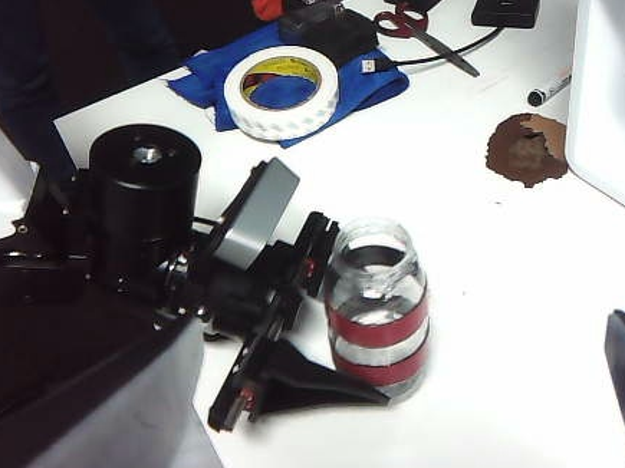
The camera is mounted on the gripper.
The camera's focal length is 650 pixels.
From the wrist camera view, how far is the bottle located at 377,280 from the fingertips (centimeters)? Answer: 27.0
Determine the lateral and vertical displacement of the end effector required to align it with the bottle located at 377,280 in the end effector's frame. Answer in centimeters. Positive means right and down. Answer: (-0.3, 16.8)
